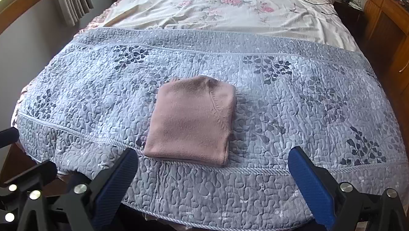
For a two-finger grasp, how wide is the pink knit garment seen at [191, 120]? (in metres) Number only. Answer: 0.223
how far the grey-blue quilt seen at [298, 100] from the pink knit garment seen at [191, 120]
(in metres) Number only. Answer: 0.349
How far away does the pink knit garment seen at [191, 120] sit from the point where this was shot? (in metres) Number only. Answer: 0.487
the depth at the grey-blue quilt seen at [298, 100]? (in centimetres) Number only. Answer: 56.8
